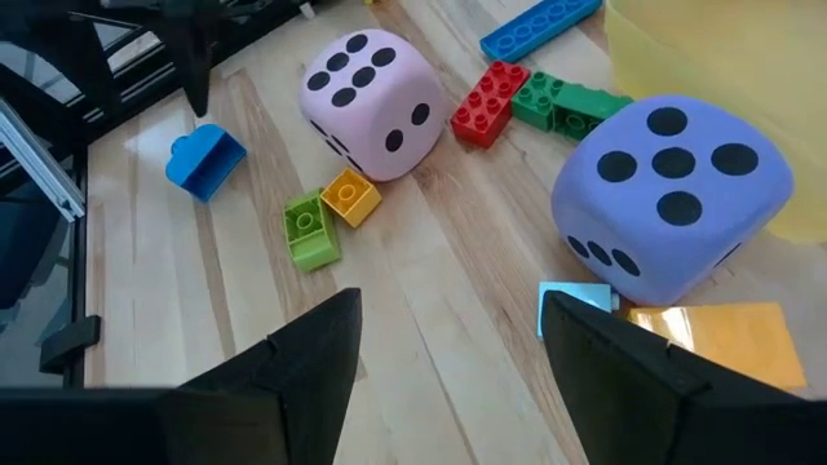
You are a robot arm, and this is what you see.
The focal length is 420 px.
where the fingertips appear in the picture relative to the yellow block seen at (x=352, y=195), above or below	below
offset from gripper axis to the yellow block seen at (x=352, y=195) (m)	0.059 to the left, 0.028 down
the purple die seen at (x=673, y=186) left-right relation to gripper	right
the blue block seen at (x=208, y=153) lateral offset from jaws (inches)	7.6 to the left
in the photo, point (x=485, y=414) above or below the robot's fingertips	below
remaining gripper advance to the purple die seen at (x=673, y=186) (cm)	8.4
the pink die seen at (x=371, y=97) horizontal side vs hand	left
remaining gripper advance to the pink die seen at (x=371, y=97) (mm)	186
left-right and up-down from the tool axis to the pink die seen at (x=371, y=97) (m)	0.039 to the left, 0.044 up
